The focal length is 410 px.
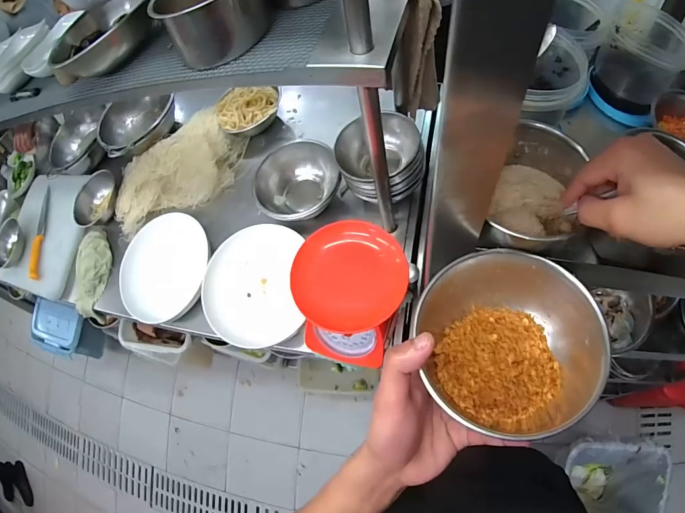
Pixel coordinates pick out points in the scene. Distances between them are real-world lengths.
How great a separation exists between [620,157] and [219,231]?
2.516 ft

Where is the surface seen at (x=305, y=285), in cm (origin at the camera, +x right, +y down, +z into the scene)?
(-5.2, 3.9, 56.5)

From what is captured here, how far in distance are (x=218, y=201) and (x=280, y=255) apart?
0.236 meters

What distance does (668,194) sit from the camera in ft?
0.623

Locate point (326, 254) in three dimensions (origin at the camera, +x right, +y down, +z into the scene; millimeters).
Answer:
(-22, -2, 561)

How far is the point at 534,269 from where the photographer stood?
31.0 centimetres

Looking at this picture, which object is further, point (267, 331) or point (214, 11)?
point (267, 331)

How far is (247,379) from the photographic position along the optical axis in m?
1.535

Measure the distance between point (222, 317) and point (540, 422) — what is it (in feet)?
1.876

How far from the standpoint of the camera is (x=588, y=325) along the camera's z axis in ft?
0.917

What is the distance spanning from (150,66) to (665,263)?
0.674 m

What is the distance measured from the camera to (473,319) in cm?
32.7

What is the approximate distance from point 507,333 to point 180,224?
0.689 m

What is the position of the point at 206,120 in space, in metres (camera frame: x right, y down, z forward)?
(-0.324, -0.301, 0.858)

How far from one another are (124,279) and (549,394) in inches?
31.57

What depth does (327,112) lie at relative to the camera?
3.051 feet

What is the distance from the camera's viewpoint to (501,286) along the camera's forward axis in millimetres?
324

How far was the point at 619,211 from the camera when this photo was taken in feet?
0.716

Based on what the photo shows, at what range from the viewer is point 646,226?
204 mm
